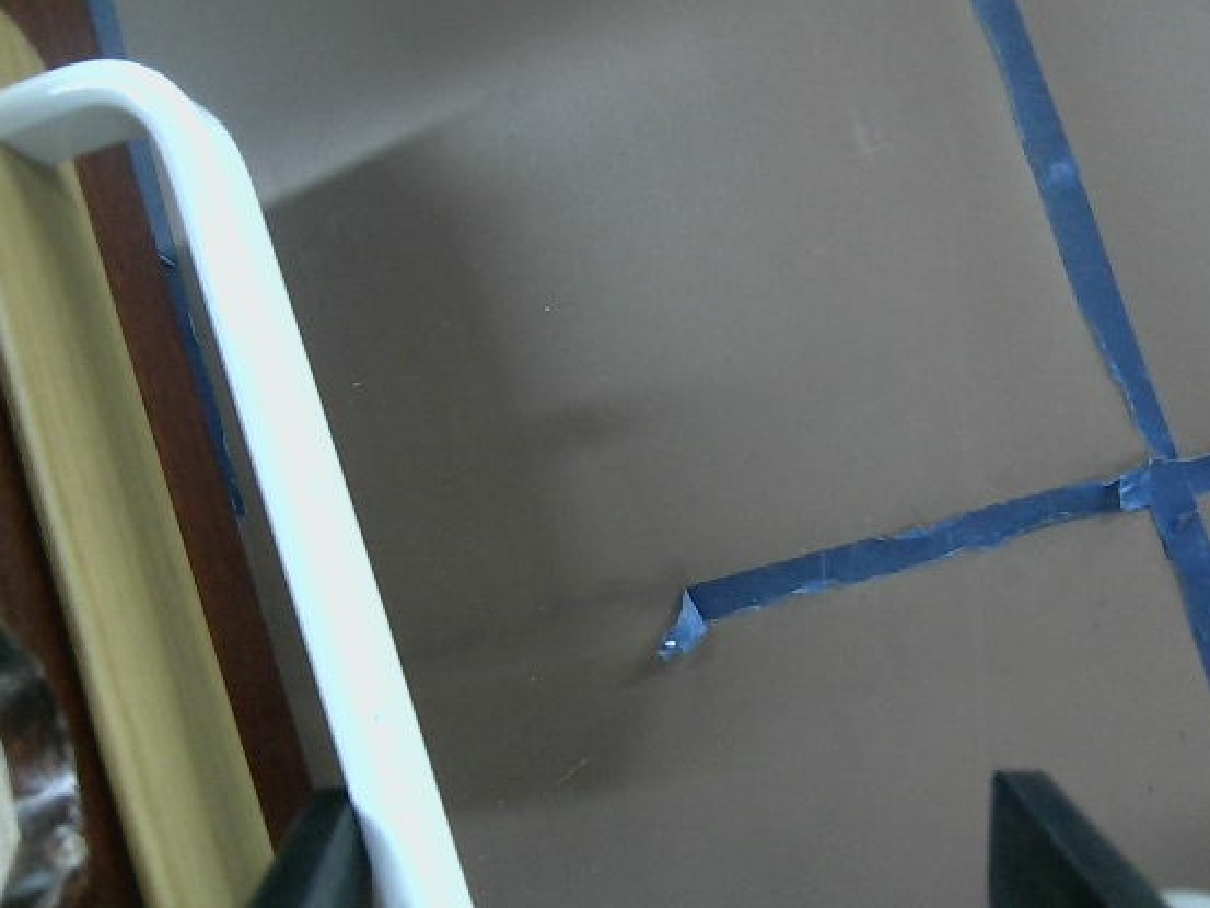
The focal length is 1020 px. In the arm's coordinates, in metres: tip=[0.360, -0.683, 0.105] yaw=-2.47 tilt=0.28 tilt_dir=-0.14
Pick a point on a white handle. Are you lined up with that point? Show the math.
White handle: pixel (66, 112)
Where the gripper would land: (729, 694)
Gap right in the picture: about -0.087 m
Gap up in the picture: about 0.110 m
Picture right, in the arm's axes = (cos(yaw), sin(yaw)) = (cos(-2.47), sin(-2.47)) = (-0.783, -0.622)
Picture up, in the arm's axes = (-sin(yaw), cos(yaw)) = (0.622, -0.783)
Move = gap right * picture right + gap up * picture up = -0.087 * (-0.783, -0.622) + 0.110 * (0.622, -0.783) = (0.137, -0.032) m
Goal = tip + move = (0.360, -0.683) + (0.137, -0.032) = (0.497, -0.715) m
Distance to move = sqrt(0.137^2 + (-0.032)^2) = 0.141 m
Lined up (within 0.02 m)? 0.141 >= 0.02, so no
